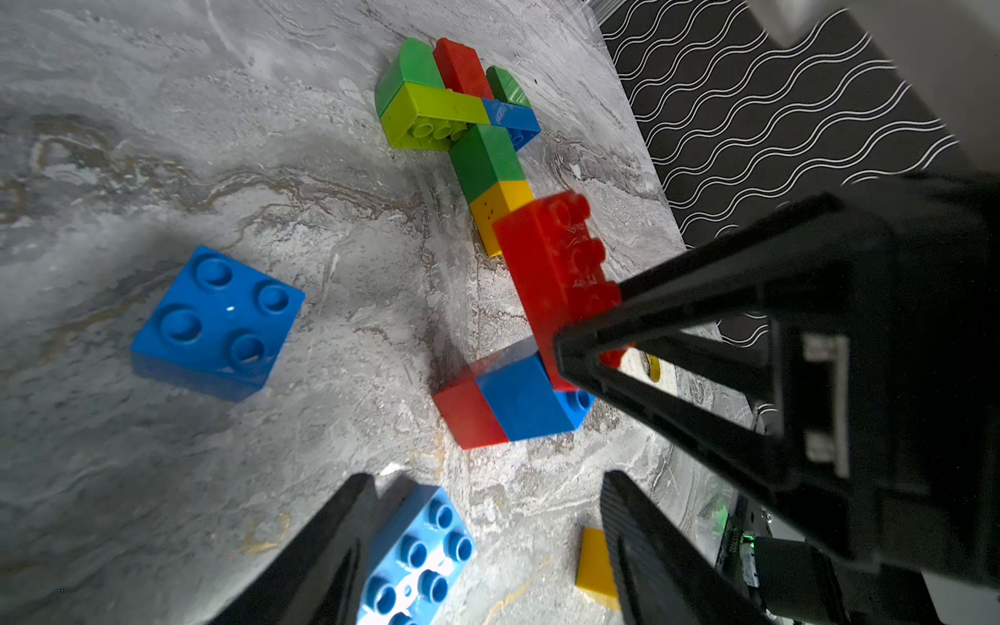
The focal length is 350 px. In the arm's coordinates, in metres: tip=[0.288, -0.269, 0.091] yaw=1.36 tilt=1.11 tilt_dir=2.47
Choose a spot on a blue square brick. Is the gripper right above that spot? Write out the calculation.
Blue square brick: at (216, 319)
Spot straight below the gripper: (366, 490)
Offset right in the picture ≈ -0.069 m
Offset up in the picture ≈ 0.041 m
Picture right, in the arm's axes = (cos(yaw), sin(yaw)) = (cos(1.36), sin(1.36)) = (0.209, 0.978)
Picture up, in the arm's axes = (-sin(yaw), cos(yaw)) = (-0.978, 0.209)
Move = offset right × picture right + offset up × picture up = -0.069 × (0.209, 0.978) + 0.041 × (-0.978, 0.209) = (-0.055, -0.059) m
New position = tip + move = (0.288, -0.269) + (-0.055, -0.059) = (0.233, -0.328) m
Distance to move = √((-0.055)² + (-0.059)²) = 0.081 m
Lined up (within 0.02 m)? 0.081 ≥ 0.02, so no
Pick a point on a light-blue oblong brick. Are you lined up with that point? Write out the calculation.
Light-blue oblong brick: at (417, 552)
Spot straight below the gripper: (366, 490)
Offset right in the picture ≈ 0.016 m
Offset up in the picture ≈ -0.020 m
Picture right, in the arm's axes = (cos(yaw), sin(yaw)) = (cos(1.36), sin(1.36)) = (0.209, 0.978)
Picture up, in the arm's axes = (-sin(yaw), cos(yaw)) = (-0.978, 0.209)
Move = offset right × picture right + offset up × picture up = 0.016 × (0.209, 0.978) + (-0.020) × (-0.978, 0.209) = (0.023, 0.011) m
New position = tip + move = (0.288, -0.269) + (0.023, 0.011) = (0.311, -0.258) m
Distance to move = √(0.023² + 0.011²) = 0.025 m
Lined up (within 0.02 m)? 0.025 ≥ 0.02, so no
